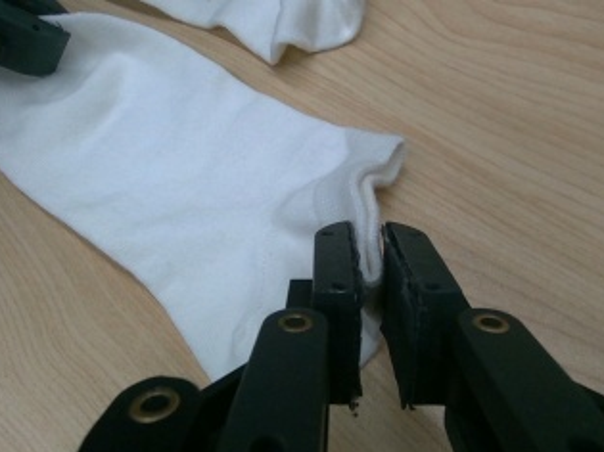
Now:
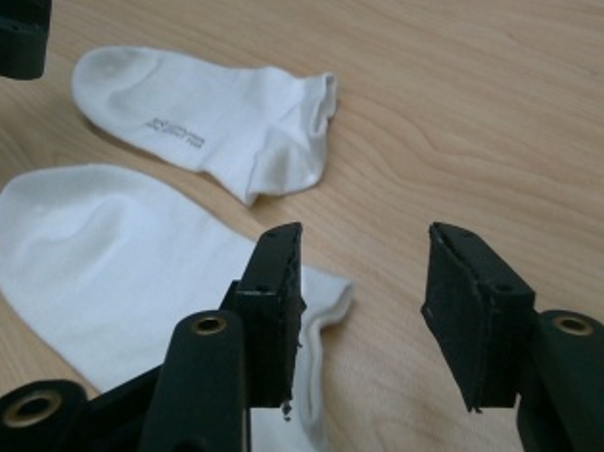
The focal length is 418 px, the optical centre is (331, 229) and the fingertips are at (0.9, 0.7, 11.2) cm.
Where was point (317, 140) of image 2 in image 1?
out of view
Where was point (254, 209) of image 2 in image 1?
[279, 69]
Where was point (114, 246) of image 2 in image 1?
[117, 109]
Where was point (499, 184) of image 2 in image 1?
[571, 40]
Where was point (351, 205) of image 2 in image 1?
[395, 64]
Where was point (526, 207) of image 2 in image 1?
out of view
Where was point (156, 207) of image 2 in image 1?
[163, 66]
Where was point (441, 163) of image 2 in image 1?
[502, 16]
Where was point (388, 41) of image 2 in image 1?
out of view
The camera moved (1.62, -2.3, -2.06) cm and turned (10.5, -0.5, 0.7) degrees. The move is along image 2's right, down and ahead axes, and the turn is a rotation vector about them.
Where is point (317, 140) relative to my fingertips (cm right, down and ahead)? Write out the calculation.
In image 1: out of view, so can't triangulate
Depth ≈ 20.7 cm
Right of the camera = (x - centre x) * depth / focal length = (317 - 331) * 20.7 / 418 = -0.7 cm
Down from the camera = (y - centre y) * depth / focal length = (140 - 229) * 20.7 / 418 = -4.4 cm
Offset = (right, down, depth) - fingertips = (-0.7, -4.4, 20.7) - (0.9, 0.7, 11.2) = (-1.6, -5.1, 9.5) cm
Would closing now pinch that exact spot? no
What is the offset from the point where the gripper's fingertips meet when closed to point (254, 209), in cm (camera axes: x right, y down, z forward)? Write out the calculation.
In image 1: (279, 69)
Lens distortion: small
Corrected for the turn = (279, 69) rotated by (-10.5, 0.5, -0.7) degrees = (284, 153)
Shift in y = 153 - 209 = -56 px
Pixels from centre = 153 - 229 = -76 px
Depth = (focal length * move down - pixels from centre * move ahead) / shift = (418 * (-2.3) - (-76) * (-2.06)) / (-56) = (-961.4 - 156.56) / (-56) = -1117.96 / (-56) = 20.0 cm
Right of the camera = (x - centre x) * depth / focal length = (254 - 331) * 20.0 / 418 = -3.7 cm
Down from the camera = (y - centre y) * depth / focal length = (209 - 229) * 20.0 / 418 = -1.0 cm
Offset = (right, down, depth) - fingertips = (-3.7, -1.0, 20.0) - (0.9, 0.7, 11.2) = (-4.6, -1.7, 8.8) cm
Would closing now pinch that exact spot? no
